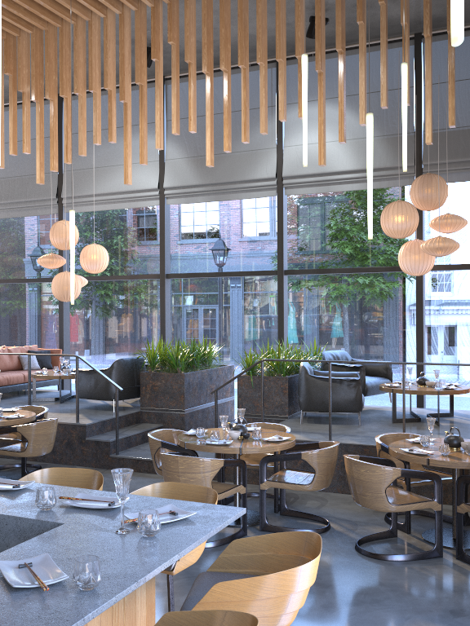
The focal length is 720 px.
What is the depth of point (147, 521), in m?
2.577
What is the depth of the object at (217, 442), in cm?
638.8
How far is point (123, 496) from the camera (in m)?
2.626
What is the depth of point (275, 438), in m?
6.505
